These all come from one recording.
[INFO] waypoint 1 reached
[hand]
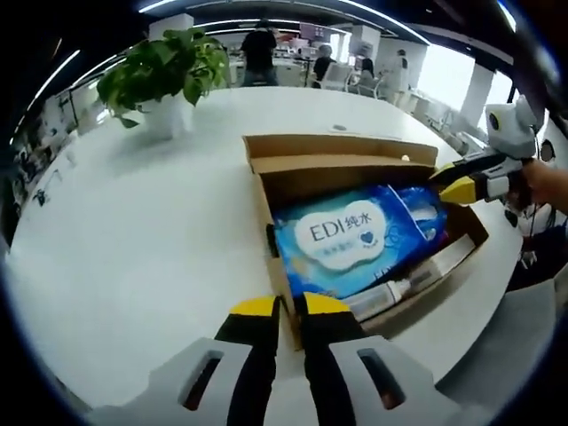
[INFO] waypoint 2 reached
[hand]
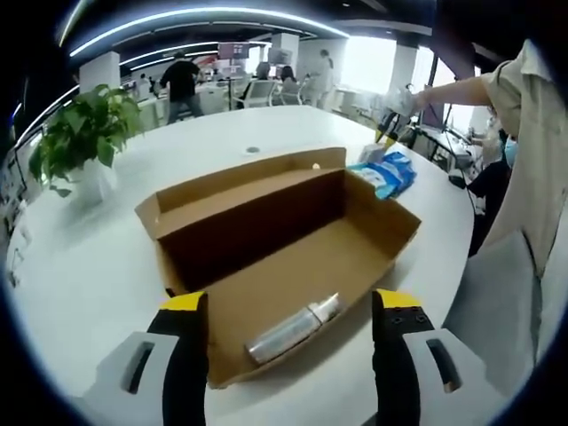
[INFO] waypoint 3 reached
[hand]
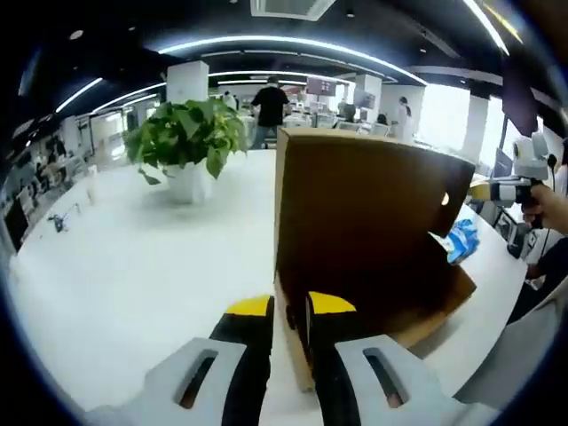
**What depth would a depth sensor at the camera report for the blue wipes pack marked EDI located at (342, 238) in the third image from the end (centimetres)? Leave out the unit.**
19.6

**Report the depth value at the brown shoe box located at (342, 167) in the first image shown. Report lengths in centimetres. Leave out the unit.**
19.9

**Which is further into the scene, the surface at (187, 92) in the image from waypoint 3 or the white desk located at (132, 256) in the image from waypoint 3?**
surface at (187, 92) in the image from waypoint 3

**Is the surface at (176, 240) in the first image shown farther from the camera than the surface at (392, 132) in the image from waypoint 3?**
No.

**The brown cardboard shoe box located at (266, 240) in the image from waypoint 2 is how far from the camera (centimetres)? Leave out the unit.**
26.7

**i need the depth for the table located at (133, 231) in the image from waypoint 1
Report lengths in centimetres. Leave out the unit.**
21.2

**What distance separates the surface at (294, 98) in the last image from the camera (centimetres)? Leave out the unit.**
537.8

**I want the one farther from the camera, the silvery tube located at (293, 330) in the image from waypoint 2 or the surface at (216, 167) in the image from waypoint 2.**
surface at (216, 167) in the image from waypoint 2

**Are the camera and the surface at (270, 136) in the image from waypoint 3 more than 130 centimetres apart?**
Yes.

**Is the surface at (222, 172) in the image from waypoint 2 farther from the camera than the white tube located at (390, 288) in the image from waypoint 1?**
Yes.

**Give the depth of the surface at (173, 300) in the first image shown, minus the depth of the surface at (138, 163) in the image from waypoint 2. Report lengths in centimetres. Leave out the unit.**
-27.9

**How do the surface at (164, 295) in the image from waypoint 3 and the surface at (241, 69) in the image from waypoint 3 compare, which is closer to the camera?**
surface at (164, 295) in the image from waypoint 3

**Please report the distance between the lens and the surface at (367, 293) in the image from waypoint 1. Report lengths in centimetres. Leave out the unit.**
16.5

